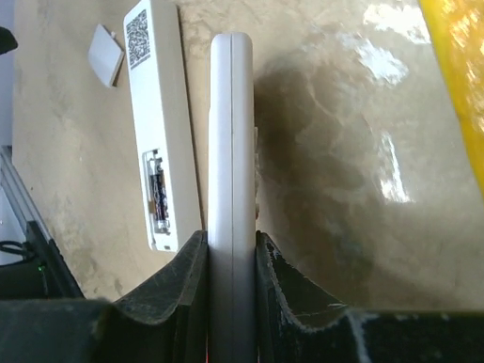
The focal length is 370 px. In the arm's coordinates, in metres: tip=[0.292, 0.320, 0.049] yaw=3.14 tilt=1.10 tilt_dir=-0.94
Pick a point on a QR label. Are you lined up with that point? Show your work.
QR label: pixel (138, 35)
Going straight down, the gripper lands at: (292, 230)
Gap right in the picture ≈ -0.096 m
Gap up in the picture ≈ 0.108 m
Picture right, in the arm's axes = (cos(yaw), sin(yaw)) = (cos(3.14), sin(3.14)) = (-1.000, 0.002)
Picture up, in the arm's axes = (-sin(yaw), cos(yaw)) = (-0.002, -1.000)
Move = gap right × picture right + gap up × picture up = -0.096 × (-1.000, 0.002) + 0.108 × (-0.002, -1.000) = (0.096, -0.108) m
Target = tip + move = (0.292, 0.320) + (0.096, -0.108) = (0.388, 0.212) m
Length of the move = √(0.096² + (-0.108)²) = 0.144 m
Lined up (within 0.02 m)? 0.144 ≥ 0.02, so no
